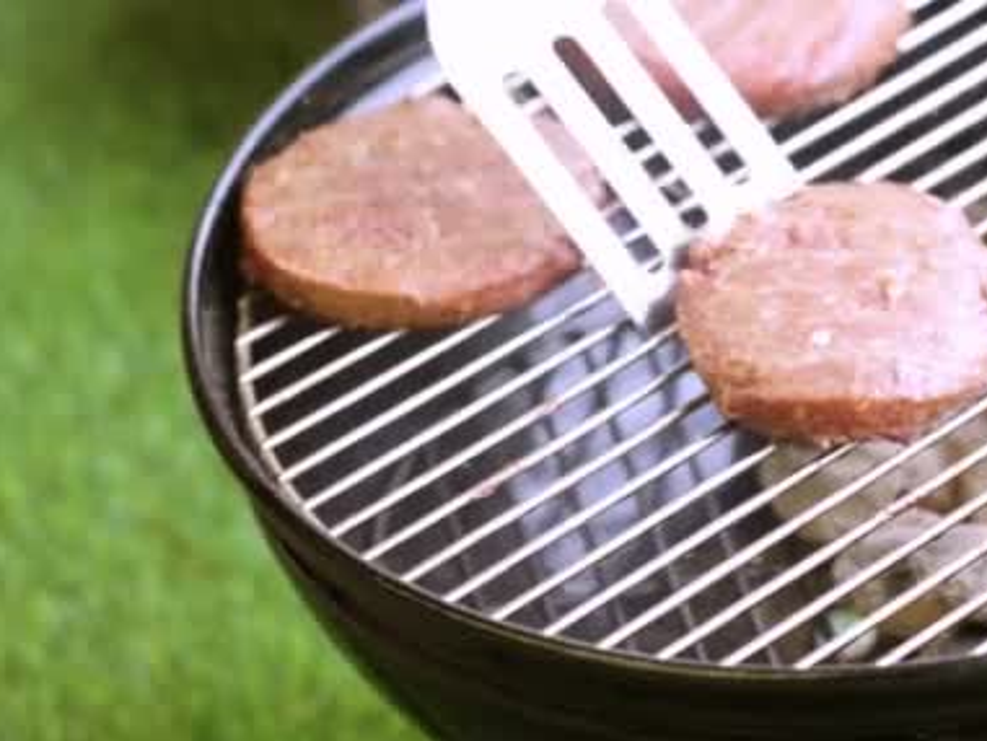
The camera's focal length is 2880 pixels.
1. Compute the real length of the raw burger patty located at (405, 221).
about 11.3 centimeters
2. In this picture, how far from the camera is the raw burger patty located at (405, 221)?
about 91.8 centimeters
